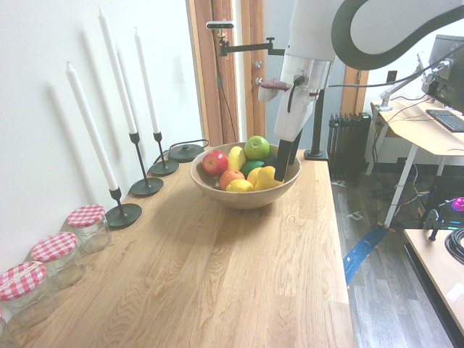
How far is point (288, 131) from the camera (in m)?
0.466
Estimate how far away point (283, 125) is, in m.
0.466
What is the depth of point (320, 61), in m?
0.466
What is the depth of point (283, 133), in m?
0.470
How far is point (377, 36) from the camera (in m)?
0.349
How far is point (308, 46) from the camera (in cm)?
46.1
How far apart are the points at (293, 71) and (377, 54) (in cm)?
14.8
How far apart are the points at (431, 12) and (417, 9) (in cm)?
1.5
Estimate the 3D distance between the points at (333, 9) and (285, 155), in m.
0.241
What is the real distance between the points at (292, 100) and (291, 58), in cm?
8.5
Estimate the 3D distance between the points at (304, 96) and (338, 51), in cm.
8.6
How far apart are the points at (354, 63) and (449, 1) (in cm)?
11.1
